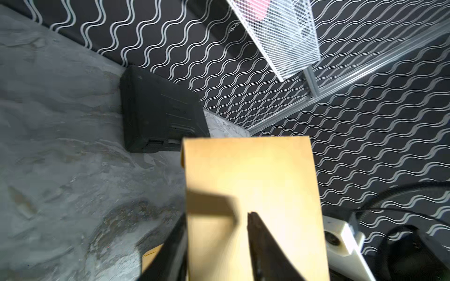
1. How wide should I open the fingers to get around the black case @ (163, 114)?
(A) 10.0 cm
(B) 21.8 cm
B
